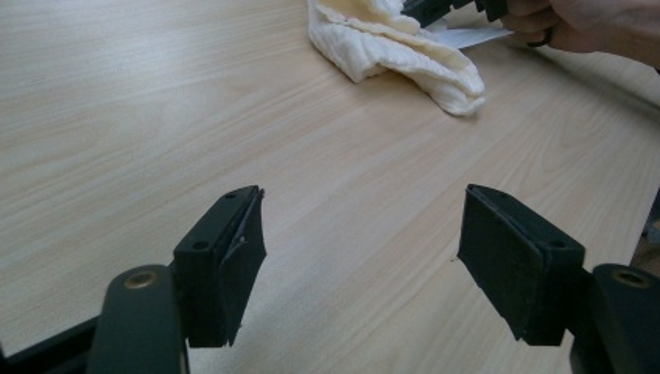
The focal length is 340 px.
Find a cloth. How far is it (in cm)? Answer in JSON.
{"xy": [374, 41], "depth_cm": 25.2}
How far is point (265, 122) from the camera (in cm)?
21.0
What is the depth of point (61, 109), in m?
0.182
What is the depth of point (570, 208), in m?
0.226
